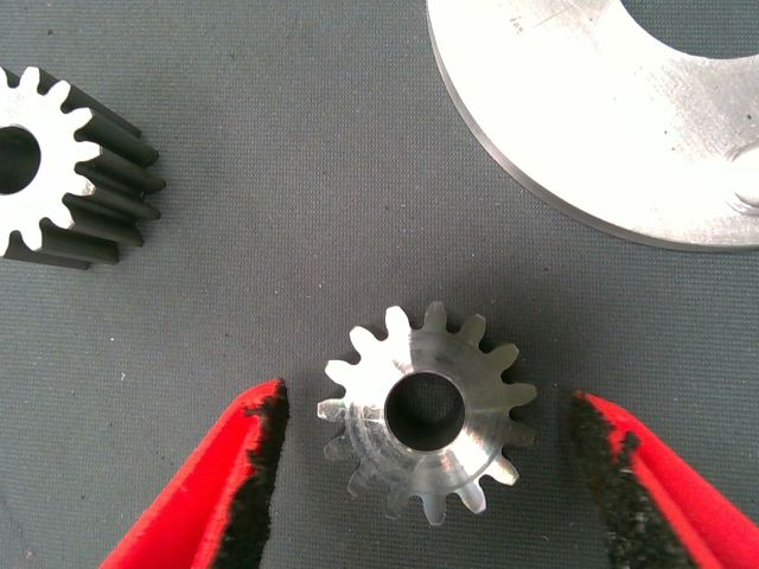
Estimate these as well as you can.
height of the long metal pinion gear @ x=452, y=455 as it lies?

2.6 centimetres

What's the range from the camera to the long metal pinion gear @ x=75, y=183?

9.3 centimetres

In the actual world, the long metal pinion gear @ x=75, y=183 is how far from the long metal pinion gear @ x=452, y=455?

9.2 centimetres

